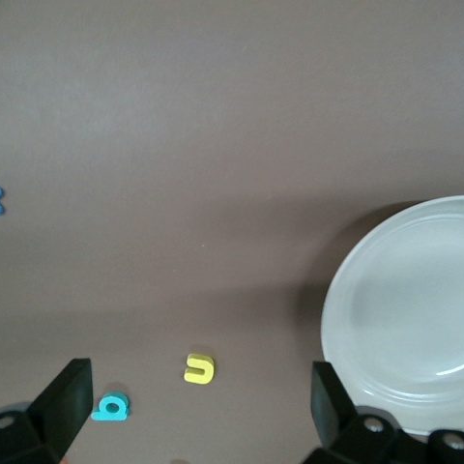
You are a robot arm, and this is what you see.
Operator check: the plate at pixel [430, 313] left or right of TCP?
Right.
Could you estimate how far the plate is from the camera? No need to be exact.
Around 30 centimeters.
